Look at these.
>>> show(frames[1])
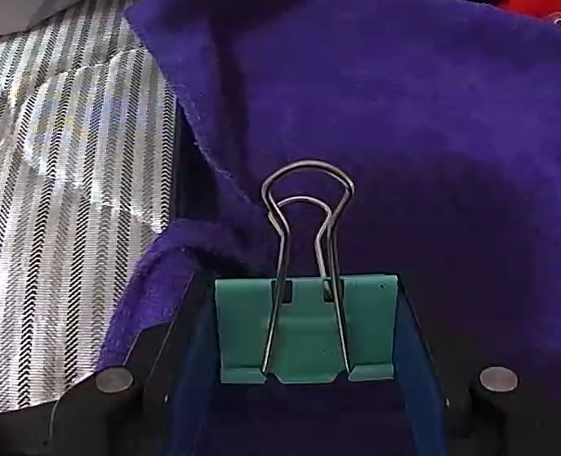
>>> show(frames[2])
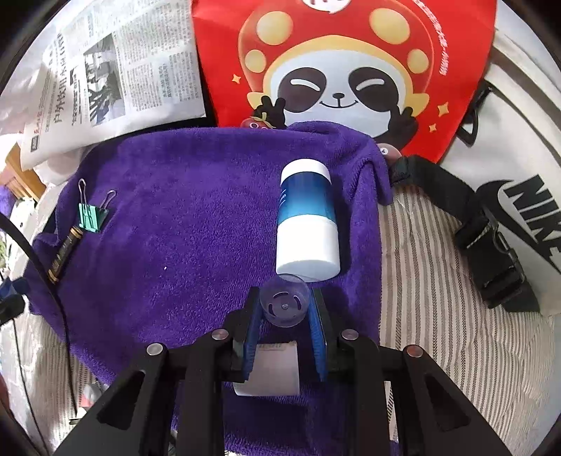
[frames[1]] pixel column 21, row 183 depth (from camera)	18.0 centimeters
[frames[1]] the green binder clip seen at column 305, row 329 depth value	11.6 centimeters
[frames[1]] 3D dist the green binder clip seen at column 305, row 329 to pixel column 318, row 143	11.0 centimeters
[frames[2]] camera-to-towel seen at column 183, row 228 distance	15.5 centimeters
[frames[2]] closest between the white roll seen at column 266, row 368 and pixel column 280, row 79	the white roll seen at column 266, row 368
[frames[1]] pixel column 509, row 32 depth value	24.9 centimeters
